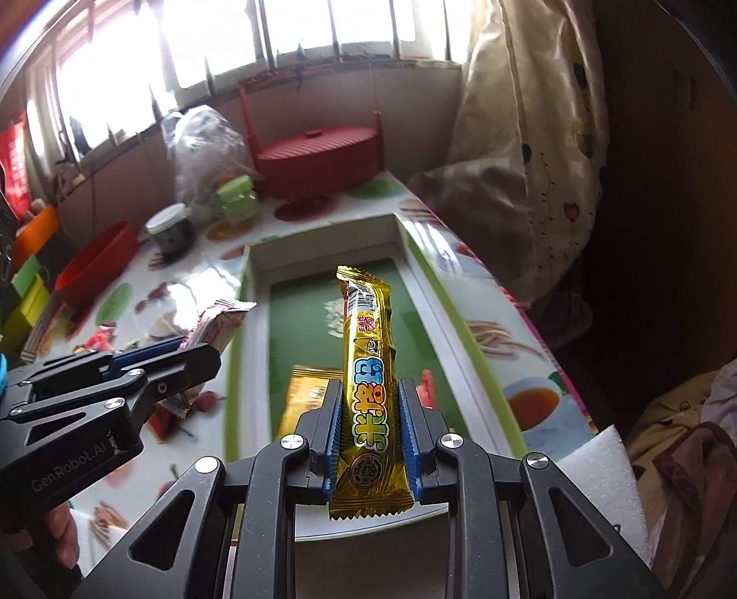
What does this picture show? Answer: It shows a gripper holding a gold-wrapped snack over an open box on a table near a window.
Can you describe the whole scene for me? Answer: A black gripper with blue pads holds a shiny gold snack packet above a shallow green and white box, while a second gripper on the left holds another small wrapped item. Behind the box are a red lidded basket, a clear plastic bag, a jar and a red bowl. A barred window lets in bright light, and a pale patterned curtain hangs to the right.
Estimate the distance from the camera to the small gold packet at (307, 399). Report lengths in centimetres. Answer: Around 15.9 cm.
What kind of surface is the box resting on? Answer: It is on a table with a colourful cover printed with food and drink pictures.
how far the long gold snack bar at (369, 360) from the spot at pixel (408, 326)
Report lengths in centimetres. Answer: Around 9.8 cm.
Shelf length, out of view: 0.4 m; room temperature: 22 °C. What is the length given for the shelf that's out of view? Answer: 0.4 m
